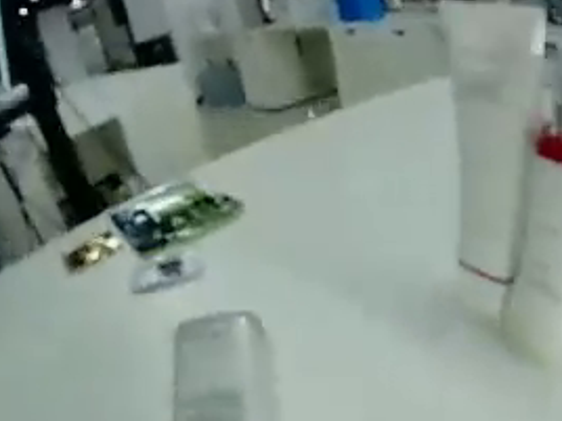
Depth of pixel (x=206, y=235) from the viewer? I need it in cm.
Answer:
42.3cm.
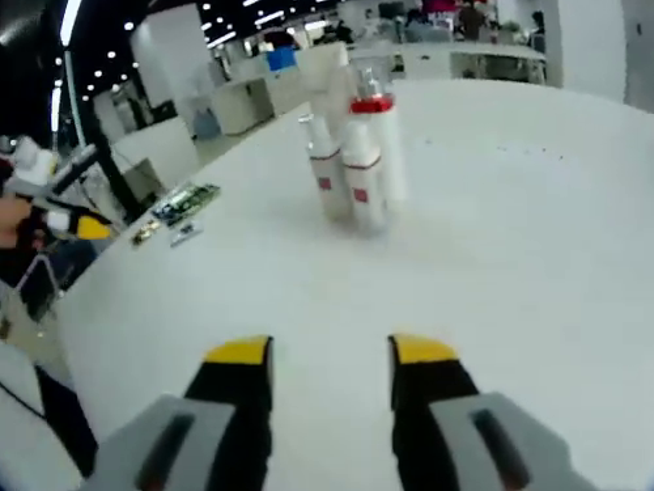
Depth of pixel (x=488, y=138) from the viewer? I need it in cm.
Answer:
37.5cm.
